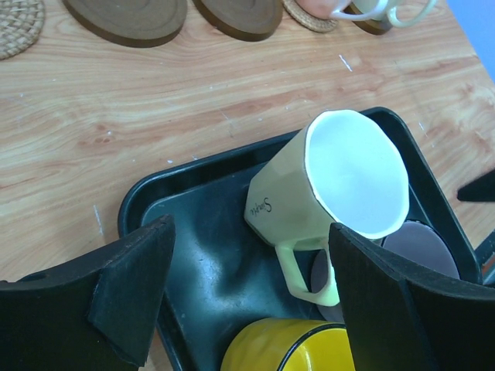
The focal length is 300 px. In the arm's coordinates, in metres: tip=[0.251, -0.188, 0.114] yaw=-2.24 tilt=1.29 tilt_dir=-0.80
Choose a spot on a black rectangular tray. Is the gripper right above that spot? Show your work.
Black rectangular tray: pixel (226, 284)
Going straight down, the gripper lands at: (198, 256)
Offset right in the picture ~ 0.026 m
Offset up in the picture ~ -0.019 m
Picture right, in the arm's axes = (cos(yaw), sin(yaw)) = (cos(-2.24), sin(-2.24)) = (-0.620, -0.784)
Picture up, in the arm's axes = (-sin(yaw), cos(yaw)) = (0.784, -0.620)
Move = offset right * picture right + offset up * picture up = 0.026 * (-0.620, -0.784) + (-0.019) * (0.784, -0.620) = (-0.031, -0.009) m
Goal = tip + move = (0.251, -0.188) + (-0.031, -0.009) = (0.220, -0.197) m
Distance to move = sqrt((-0.031)**2 + (-0.009)**2) = 0.032 m
Lined up (within 0.02 m)? 0.032 >= 0.02, so no
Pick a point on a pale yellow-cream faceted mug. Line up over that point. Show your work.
Pale yellow-cream faceted mug: pixel (341, 173)
Going straight down, the gripper lands at: (198, 256)
Offset right in the picture ~ 0.079 m
Offset up in the picture ~ 0.053 m
Picture right, in the arm's axes = (cos(yaw), sin(yaw)) = (cos(-2.24), sin(-2.24)) = (-0.620, -0.784)
Picture up, in the arm's axes = (-sin(yaw), cos(yaw)) = (0.784, -0.620)
Move = offset right * picture right + offset up * picture up = 0.079 * (-0.620, -0.784) + 0.053 * (0.784, -0.620) = (-0.007, -0.095) m
Goal = tip + move = (0.251, -0.188) + (-0.007, -0.095) = (0.244, -0.283) m
Distance to move = sqrt((-0.007)**2 + (-0.095)**2) = 0.095 m
Lined up to begin with (within 0.02 m)? 0.095 >= 0.02, so no
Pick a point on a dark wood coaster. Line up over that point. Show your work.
Dark wood coaster: pixel (140, 23)
Going straight down, the gripper lands at: (198, 256)
Offset right in the picture ~ -0.075 m
Offset up in the picture ~ 0.195 m
Picture right, in the arm's axes = (cos(yaw), sin(yaw)) = (cos(-2.24), sin(-2.24)) = (-0.620, -0.784)
Picture up, in the arm's axes = (-sin(yaw), cos(yaw)) = (0.784, -0.620)
Move = offset right * picture right + offset up * picture up = -0.075 * (-0.620, -0.784) + 0.195 * (0.784, -0.620) = (0.199, -0.062) m
Goal = tip + move = (0.251, -0.188) + (0.199, -0.062) = (0.450, -0.250) m
Distance to move = sqrt(0.199**2 + (-0.062)**2) = 0.208 m
Lined up to begin with (within 0.02 m)? 0.208 >= 0.02, so no
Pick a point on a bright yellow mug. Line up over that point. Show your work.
Bright yellow mug: pixel (271, 344)
Going straight down, the gripper lands at: (198, 256)
Offset right in the picture ~ 0.034 m
Offset up in the picture ~ -0.057 m
Picture right, in the arm's axes = (cos(yaw), sin(yaw)) = (cos(-2.24), sin(-2.24)) = (-0.620, -0.784)
Picture up, in the arm's axes = (-sin(yaw), cos(yaw)) = (0.784, -0.620)
Move = offset right * picture right + offset up * picture up = 0.034 * (-0.620, -0.784) + (-0.057) * (0.784, -0.620) = (-0.066, 0.009) m
Goal = tip + move = (0.251, -0.188) + (-0.066, 0.009) = (0.185, -0.179) m
Distance to move = sqrt((-0.066)**2 + 0.009**2) = 0.067 m
Lined up to begin with (within 0.02 m)? 0.067 >= 0.02, so no
